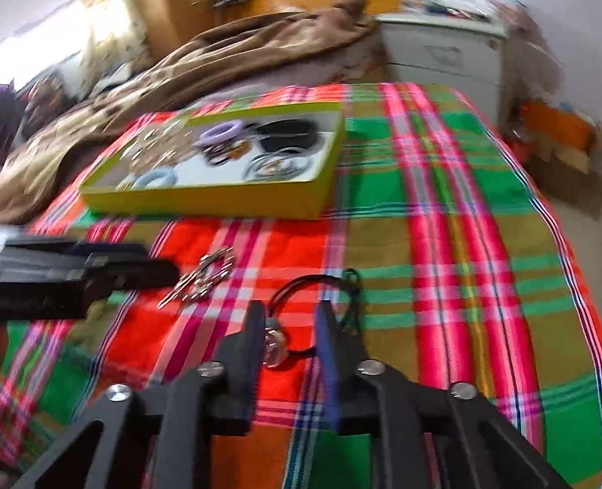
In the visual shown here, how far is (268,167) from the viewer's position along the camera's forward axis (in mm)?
253

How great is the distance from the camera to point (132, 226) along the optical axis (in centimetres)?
24.9

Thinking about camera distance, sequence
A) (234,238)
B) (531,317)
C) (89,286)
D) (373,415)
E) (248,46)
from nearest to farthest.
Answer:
(373,415), (89,286), (531,317), (234,238), (248,46)

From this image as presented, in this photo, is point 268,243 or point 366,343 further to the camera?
point 268,243

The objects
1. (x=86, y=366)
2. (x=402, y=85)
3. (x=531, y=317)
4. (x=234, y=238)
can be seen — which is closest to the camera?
(x=531, y=317)

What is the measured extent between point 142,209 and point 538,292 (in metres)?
0.320

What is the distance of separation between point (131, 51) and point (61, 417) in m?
2.838

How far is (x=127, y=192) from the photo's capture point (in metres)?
0.242

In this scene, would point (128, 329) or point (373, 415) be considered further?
point (128, 329)

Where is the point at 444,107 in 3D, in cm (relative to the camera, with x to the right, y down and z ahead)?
(17.9, -16.6, 31.7)

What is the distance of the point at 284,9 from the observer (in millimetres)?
1350

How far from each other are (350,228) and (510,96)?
922 mm

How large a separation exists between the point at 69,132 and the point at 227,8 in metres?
1.553

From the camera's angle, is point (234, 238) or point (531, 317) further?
point (234, 238)

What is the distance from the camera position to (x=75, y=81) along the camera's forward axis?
1677 millimetres

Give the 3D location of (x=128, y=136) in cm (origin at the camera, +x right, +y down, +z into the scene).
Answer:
(-30.9, -19.3, 45.8)

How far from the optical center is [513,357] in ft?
0.393

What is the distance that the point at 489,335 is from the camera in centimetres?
13.2

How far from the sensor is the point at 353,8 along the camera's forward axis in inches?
31.45

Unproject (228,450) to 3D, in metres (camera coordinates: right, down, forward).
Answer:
(-0.032, 0.094, 0.112)

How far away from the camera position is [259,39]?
1007mm

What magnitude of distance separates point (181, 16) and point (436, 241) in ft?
7.284

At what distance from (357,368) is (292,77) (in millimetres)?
757
